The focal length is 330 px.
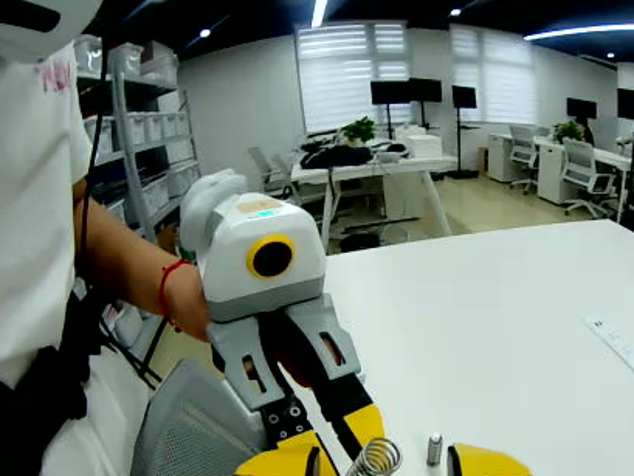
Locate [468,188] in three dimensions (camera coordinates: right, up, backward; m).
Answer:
(2.034, 0.743, -4.115)

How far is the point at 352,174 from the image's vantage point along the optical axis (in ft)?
7.353

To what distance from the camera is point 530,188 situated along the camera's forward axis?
378.0 centimetres

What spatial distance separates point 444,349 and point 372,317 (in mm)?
160

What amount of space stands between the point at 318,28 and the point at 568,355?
4.957m

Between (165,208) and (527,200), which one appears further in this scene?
(527,200)

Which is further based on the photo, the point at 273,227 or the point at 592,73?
the point at 592,73

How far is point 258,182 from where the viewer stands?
4.166 m

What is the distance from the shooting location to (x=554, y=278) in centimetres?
60.1

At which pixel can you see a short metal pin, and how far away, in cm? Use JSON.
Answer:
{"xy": [434, 450], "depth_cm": 28.0}

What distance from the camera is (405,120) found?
4538 millimetres

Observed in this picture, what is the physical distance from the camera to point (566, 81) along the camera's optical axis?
13.187 feet

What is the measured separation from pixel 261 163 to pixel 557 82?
4961 millimetres

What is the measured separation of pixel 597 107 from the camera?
158.72 inches

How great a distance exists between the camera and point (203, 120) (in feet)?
14.553

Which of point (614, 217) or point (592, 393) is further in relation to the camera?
point (614, 217)

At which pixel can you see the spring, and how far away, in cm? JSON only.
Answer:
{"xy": [372, 465], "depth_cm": 10.0}

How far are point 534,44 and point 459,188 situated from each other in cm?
312.8

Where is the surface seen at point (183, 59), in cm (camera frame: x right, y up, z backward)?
(-212.0, 273.3, -413.5)
